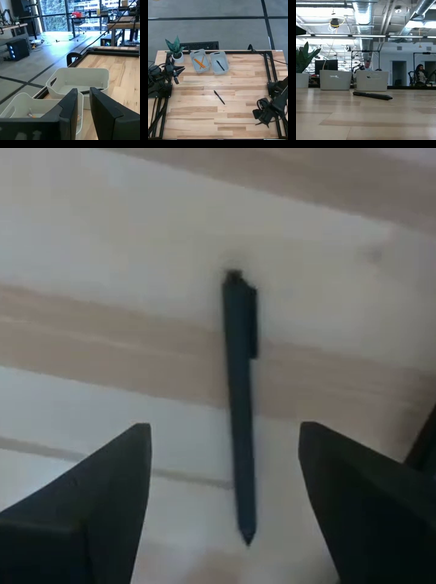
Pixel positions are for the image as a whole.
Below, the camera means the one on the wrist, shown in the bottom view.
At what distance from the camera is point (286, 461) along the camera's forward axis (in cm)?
19.3

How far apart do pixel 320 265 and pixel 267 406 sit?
6.4 cm

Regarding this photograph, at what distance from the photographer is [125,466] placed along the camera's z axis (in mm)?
78

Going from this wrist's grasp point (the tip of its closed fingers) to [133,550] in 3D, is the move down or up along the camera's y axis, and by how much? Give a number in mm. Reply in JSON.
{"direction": "down", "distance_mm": 22}

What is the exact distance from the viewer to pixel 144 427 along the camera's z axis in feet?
0.340

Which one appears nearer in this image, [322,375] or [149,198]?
[149,198]

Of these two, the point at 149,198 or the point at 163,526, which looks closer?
the point at 149,198

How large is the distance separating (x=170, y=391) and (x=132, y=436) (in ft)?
0.253

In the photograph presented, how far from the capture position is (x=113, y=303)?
15.2 centimetres

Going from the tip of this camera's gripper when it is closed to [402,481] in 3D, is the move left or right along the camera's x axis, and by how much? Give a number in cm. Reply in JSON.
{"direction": "right", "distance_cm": 3.1}

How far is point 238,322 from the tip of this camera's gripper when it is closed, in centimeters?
5.9

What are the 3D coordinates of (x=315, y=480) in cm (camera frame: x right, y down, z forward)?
(2.3, 2.8, 9.7)

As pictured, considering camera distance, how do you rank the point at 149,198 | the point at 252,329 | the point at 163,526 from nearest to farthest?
the point at 149,198
the point at 252,329
the point at 163,526

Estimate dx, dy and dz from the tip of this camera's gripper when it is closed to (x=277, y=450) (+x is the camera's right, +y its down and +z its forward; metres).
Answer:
(0.026, 0.021, 0.080)

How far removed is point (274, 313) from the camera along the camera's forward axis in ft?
0.526

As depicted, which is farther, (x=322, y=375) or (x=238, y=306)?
(x=322, y=375)

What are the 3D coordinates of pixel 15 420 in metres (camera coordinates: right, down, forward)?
(-0.091, 0.025, 0.170)

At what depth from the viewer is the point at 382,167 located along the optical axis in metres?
0.141

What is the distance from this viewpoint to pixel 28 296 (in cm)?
14.8

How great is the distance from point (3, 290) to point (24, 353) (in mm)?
27

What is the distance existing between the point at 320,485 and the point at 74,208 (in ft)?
0.394

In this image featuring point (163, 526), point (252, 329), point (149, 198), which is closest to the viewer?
point (149, 198)

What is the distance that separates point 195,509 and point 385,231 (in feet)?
0.501

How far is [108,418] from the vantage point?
17.4cm

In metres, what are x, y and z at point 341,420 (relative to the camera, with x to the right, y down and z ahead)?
(0.057, 0.025, 0.186)

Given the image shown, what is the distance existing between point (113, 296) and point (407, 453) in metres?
0.155

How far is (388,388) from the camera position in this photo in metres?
0.180
